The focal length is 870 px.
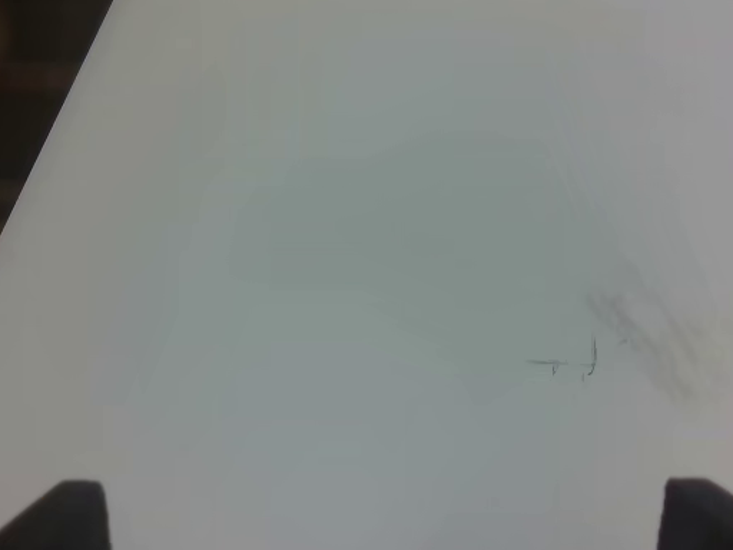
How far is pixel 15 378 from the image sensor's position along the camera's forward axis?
16.37 inches

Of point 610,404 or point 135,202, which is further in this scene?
point 135,202

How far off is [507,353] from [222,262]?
0.151 metres

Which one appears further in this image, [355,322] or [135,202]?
[135,202]

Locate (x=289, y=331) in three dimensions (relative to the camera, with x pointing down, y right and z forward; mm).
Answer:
(27, -37, 417)

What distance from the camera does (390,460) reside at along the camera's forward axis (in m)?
0.374

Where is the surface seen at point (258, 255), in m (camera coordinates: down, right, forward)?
(-0.010, -0.055, 0.445)

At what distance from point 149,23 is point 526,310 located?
1.037ft

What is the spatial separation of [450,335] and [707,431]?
0.384 ft

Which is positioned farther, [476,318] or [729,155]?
[729,155]

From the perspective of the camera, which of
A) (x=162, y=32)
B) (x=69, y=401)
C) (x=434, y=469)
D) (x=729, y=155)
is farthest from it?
(x=162, y=32)

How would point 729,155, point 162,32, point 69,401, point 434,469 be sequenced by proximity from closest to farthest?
point 434,469, point 69,401, point 729,155, point 162,32

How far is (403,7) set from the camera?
54.7 centimetres

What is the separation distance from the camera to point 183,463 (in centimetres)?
38.2

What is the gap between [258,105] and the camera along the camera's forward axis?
1.671 feet

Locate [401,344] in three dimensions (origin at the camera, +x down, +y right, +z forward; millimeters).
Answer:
(33, 16, 407)

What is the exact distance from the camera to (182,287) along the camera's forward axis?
43.8 centimetres

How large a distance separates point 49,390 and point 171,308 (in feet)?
0.222

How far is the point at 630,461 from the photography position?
1.193 ft

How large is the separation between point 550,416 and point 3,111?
3.297 feet

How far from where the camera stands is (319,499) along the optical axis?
36.7cm

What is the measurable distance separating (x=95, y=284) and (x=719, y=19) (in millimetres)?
381

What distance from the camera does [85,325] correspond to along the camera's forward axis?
16.91 inches
